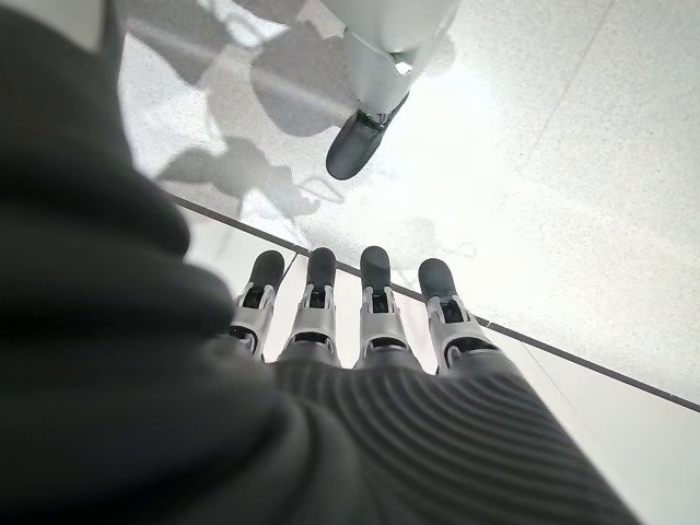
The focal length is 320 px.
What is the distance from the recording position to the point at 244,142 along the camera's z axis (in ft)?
1.83

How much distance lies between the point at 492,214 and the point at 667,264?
321mm

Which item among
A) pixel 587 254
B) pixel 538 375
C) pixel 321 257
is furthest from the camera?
pixel 587 254

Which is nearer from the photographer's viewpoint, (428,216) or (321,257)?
(321,257)

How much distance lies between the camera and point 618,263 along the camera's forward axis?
1.861 ft

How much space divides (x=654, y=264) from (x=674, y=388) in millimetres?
277

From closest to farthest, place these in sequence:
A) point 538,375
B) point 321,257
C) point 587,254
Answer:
point 321,257 < point 538,375 < point 587,254

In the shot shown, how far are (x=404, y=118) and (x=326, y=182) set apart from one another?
0.16m

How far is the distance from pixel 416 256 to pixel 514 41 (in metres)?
0.35

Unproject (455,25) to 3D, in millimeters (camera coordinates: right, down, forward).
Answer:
(198, -353, 481)

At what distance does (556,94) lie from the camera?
496mm

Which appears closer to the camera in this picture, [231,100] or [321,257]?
[321,257]

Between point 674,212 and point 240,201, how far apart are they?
73.6 centimetres

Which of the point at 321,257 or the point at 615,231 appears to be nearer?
the point at 321,257

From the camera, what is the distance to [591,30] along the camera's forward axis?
18.29 inches

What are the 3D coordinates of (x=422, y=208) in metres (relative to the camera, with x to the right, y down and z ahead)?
(0.176, -0.099, 0.568)

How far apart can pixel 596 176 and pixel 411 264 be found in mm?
322

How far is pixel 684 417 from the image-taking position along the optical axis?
0.50 meters

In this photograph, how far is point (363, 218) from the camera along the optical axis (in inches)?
22.86

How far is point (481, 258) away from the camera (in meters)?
0.59

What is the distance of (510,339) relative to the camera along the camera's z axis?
53.1 centimetres

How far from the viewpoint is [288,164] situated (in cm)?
56.3

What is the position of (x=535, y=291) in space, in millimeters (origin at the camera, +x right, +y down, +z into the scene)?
(389, 48, 595)
